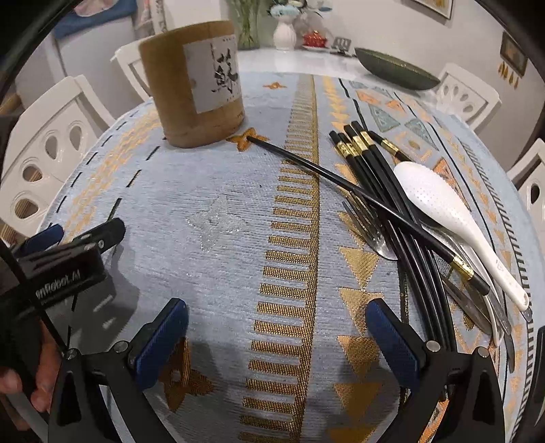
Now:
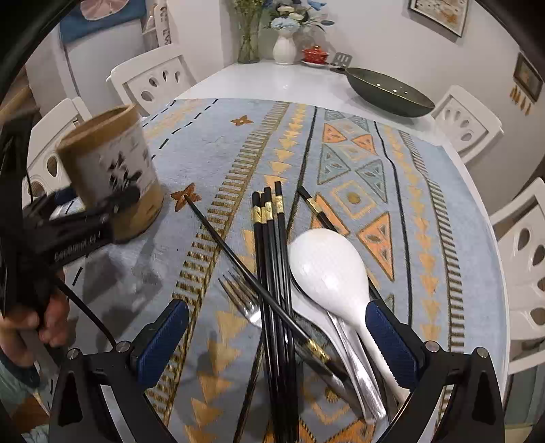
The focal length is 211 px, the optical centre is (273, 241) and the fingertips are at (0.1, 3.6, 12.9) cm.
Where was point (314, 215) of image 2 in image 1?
[393, 154]
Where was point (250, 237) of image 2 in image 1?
[346, 170]
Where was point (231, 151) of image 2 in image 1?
[281, 104]
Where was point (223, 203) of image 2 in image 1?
[299, 141]
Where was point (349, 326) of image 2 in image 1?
[468, 246]
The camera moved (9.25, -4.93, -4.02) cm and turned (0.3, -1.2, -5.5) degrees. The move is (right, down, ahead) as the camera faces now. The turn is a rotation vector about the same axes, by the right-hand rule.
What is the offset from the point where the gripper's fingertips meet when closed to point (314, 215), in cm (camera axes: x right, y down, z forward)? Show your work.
In image 1: (393, 154)
Lens distortion: too large to triangulate
Depth ~ 21.8 cm
Right of the camera = (x - centre x) * depth / focal length = (314 - 273) * 21.8 / 211 = 4.2 cm
Down from the camera = (y - centre y) * depth / focal length = (215 - 241) * 21.8 / 211 = -2.7 cm
Offset = (right, down, depth) - fingertips = (4.2, -2.7, 21.8) - (0.1, 3.6, 12.9) = (4.1, -6.3, 8.9) cm
Between the fingers? no
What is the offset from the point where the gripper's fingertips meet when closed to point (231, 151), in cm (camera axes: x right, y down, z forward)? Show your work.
In image 1: (281, 104)
Lens distortion: too large to triangulate
Depth ~ 27.2 cm
Right of the camera ~ -6.0 cm
Down from the camera ~ -12.7 cm
Offset = (right, down, depth) - fingertips = (-6.0, -12.7, 27.2) - (0.1, 3.6, 12.9) = (-6.1, -16.3, 14.3) cm
Between the fingers? no
